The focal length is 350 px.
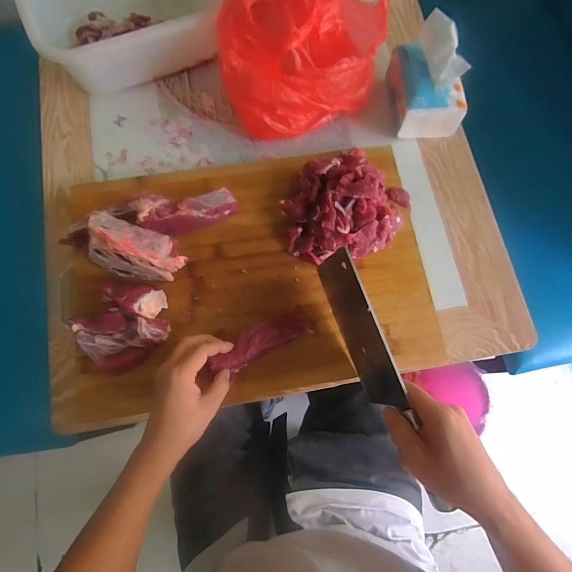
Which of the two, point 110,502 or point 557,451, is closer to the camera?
point 110,502

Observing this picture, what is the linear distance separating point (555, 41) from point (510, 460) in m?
1.455

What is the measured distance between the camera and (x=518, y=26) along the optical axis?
129.3cm

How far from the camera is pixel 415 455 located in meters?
0.332

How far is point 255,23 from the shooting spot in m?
0.486

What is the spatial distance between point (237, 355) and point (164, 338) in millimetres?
108

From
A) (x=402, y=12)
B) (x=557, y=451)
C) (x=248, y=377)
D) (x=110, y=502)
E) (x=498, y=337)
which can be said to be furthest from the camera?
(x=557, y=451)

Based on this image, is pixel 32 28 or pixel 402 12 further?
pixel 402 12

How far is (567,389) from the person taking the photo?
4.031ft

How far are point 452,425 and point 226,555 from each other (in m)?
0.323

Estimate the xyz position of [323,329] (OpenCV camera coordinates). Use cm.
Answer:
(5.0, 6.0, 47.2)

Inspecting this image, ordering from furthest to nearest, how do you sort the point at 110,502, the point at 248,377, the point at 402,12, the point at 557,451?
the point at 557,451, the point at 402,12, the point at 248,377, the point at 110,502

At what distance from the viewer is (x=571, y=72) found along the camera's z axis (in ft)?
3.899

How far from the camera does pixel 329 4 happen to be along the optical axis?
1.706ft

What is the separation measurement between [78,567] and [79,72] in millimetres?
654

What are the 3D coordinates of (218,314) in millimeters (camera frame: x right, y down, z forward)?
(-93, 40, 472)

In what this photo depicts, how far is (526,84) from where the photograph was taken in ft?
4.428

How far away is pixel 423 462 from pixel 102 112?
0.675 metres

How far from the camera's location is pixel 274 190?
20.50 inches

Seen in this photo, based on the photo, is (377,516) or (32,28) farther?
(32,28)

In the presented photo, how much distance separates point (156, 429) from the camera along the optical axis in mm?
360

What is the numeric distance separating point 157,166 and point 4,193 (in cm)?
127.0

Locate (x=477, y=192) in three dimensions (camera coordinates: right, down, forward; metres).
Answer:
(0.311, -0.150, 0.580)
